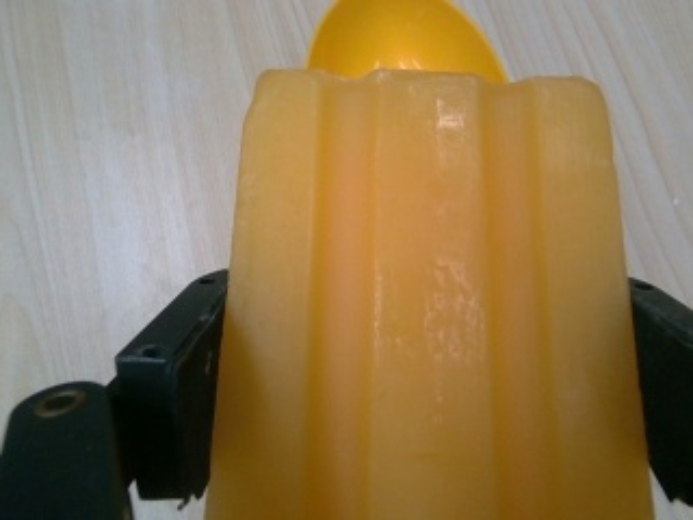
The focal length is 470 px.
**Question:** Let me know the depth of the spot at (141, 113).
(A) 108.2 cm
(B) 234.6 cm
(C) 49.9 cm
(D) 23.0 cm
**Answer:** D

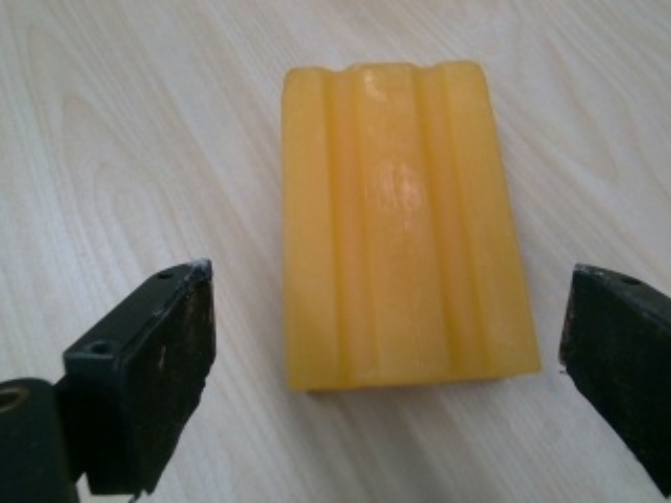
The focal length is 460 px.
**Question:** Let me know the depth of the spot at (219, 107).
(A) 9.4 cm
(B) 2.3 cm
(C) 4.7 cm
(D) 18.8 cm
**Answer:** D

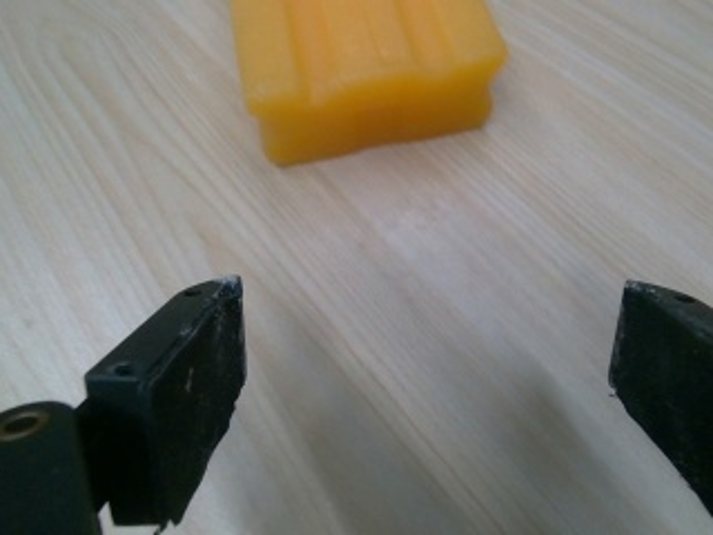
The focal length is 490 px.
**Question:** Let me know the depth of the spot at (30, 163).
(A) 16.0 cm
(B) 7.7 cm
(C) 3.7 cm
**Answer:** A

